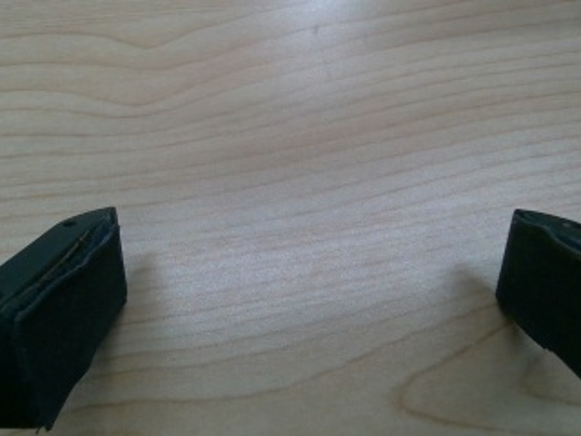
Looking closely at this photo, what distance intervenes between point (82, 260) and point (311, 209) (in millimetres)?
59

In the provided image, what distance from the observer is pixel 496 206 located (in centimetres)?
11.0

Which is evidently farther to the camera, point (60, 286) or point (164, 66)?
point (164, 66)

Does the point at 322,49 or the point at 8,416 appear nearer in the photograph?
the point at 8,416

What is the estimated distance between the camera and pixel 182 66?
12.8cm

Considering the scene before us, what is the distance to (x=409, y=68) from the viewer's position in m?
0.131

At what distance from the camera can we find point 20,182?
0.107 m

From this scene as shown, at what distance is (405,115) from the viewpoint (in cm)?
12.2

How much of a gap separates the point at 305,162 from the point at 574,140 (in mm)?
81

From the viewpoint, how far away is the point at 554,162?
11.7cm

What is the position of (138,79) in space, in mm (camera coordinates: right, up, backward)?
(-49, 45, -125)

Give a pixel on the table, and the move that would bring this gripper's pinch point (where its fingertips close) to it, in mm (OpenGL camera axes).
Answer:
(295, 137), offset (-3, 30, -5)

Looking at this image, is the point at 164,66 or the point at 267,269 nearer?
the point at 267,269

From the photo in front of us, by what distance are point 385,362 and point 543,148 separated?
0.263 feet

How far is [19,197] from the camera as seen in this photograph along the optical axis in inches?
4.15

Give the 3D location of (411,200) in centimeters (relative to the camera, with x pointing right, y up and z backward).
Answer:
(3.3, 0.5, -11.0)

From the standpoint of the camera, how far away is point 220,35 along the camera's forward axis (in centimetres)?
13.4
